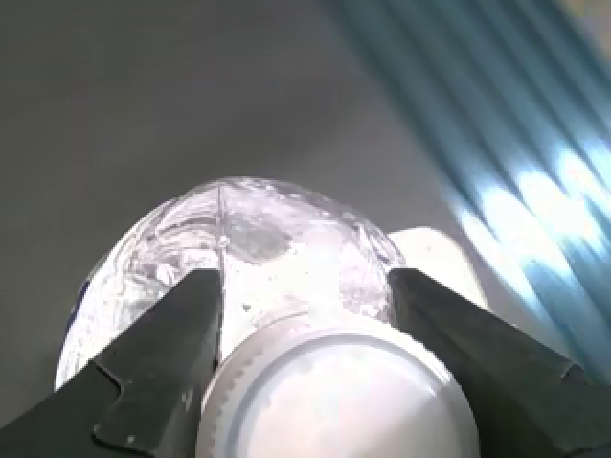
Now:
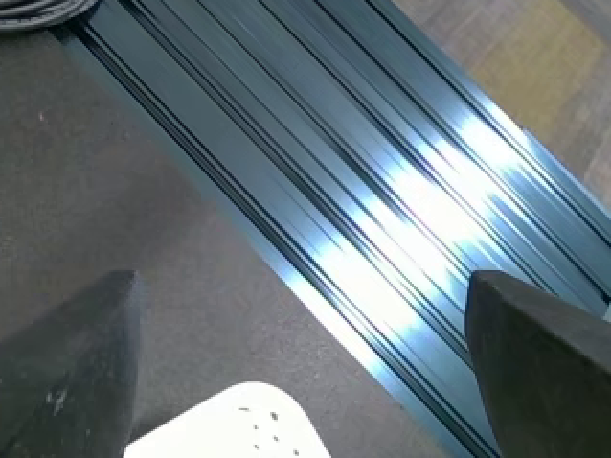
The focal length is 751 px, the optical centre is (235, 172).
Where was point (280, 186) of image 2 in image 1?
[443, 112]
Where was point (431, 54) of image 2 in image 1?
[582, 34]
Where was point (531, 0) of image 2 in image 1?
out of view
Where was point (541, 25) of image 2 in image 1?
out of view
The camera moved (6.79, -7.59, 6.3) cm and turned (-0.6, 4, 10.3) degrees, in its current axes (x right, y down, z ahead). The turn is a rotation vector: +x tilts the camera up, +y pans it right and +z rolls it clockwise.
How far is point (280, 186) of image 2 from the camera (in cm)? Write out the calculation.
In image 1: (443, 112)
Lens distortion: small
Without the rotation = (443, 112) rotated by (0.6, -4, -10.3) degrees = (374, 74)
Shift in y = 74 - 186 = -112 px
Pixels from centre = 74 - 172 = -98 px
Depth = (focal length * move down - pixels from centre * move ahead) / shift = (751 * (-7.59) - (-98) * 6.3) / (-112) = (-5700.09 - (-617.4)) / (-112) = -5082.69 / (-112) = 45.4 cm
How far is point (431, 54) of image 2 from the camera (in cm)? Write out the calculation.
In image 1: (582, 34)
Lens distortion: small
Without the rotation = (582, 34) rotated by (0.6, -4, -10.3) degrees = (491, -24)
Shift in y = -24 - 54 = -78 px
Pixels from centre = -24 - 172 = -196 px
Depth = (focal length * move down - pixels from centre * move ahead) / shift = (751 * (-7.59) - (-196) * 6.3) / (-78) = (-5700.09 - (-1234.8)) / (-78) = -4465.29 / (-78) = 57.2 cm
